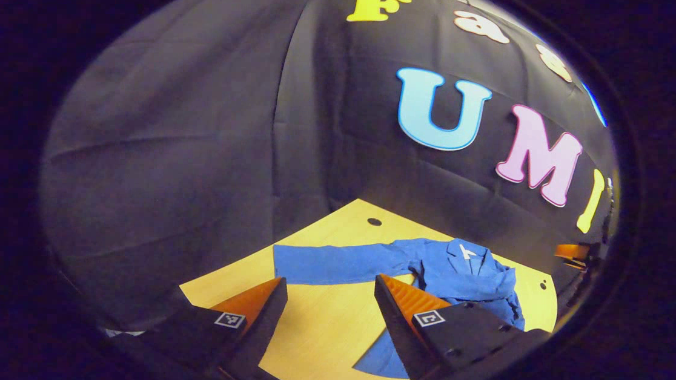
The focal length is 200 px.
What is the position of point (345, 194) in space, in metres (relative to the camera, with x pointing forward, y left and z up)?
(0.793, -0.031, -0.021)

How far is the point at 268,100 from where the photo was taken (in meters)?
0.559

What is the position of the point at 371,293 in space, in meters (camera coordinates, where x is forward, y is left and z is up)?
(0.331, -0.069, -0.231)

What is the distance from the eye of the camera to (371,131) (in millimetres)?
638

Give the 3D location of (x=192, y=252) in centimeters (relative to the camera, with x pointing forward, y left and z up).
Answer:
(50.3, 50.6, -24.4)

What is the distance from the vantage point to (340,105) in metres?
0.659

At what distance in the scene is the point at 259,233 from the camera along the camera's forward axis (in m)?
0.705

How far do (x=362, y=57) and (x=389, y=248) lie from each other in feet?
2.348

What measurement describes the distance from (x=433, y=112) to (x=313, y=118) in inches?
17.42

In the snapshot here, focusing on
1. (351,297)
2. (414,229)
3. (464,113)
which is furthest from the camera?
(414,229)

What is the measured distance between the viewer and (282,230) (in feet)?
2.577

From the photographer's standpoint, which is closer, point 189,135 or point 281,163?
point 189,135

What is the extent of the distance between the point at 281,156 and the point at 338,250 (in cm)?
43.5

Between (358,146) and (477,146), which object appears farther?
(358,146)

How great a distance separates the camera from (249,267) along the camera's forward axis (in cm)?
34.6

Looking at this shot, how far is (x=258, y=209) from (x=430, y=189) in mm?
615

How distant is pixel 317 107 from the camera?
694 mm

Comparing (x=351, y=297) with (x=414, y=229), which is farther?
(x=414, y=229)

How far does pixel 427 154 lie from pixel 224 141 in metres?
0.635

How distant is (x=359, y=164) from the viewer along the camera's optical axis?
2.331 feet

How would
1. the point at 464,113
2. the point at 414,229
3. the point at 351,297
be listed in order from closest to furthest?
the point at 351,297 < the point at 464,113 < the point at 414,229

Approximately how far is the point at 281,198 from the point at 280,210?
2.20 inches

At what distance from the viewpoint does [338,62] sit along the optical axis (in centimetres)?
58.6
